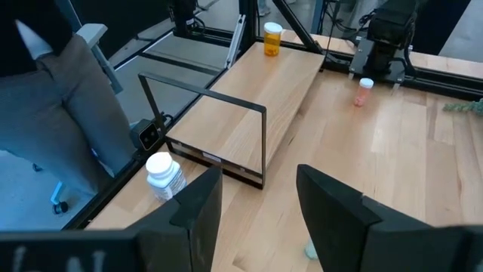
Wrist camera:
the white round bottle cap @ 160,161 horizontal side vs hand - left
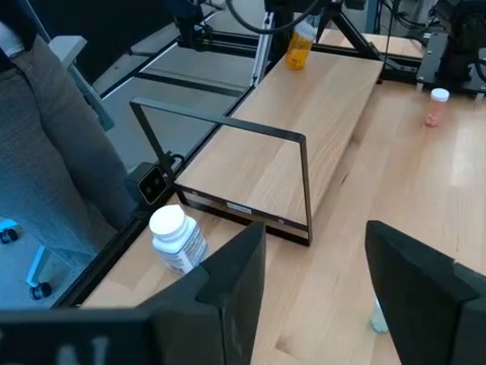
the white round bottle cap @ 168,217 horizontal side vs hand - left
